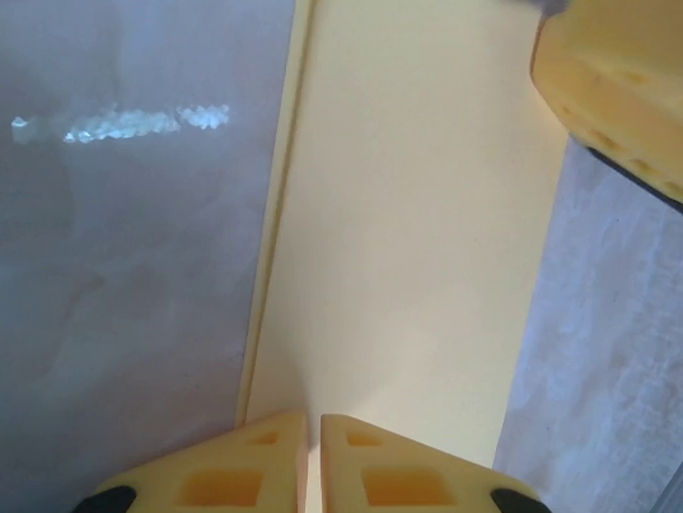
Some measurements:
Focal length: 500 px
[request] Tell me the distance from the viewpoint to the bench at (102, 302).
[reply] Around 6.3 cm.
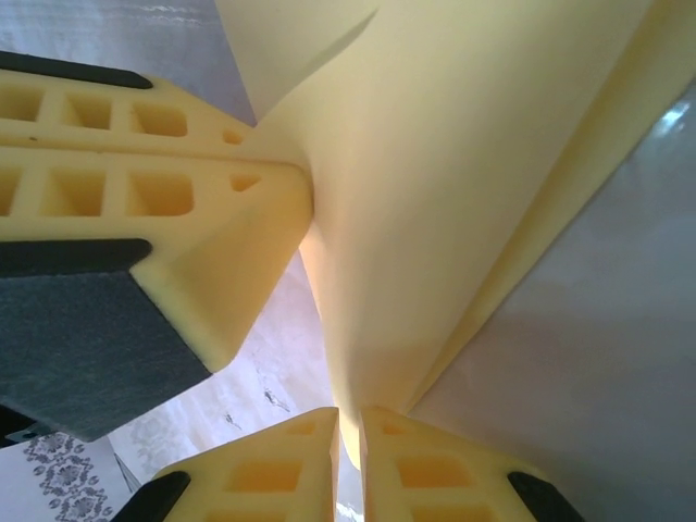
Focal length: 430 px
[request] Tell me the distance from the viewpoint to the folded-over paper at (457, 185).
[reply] Around 6.6 cm.
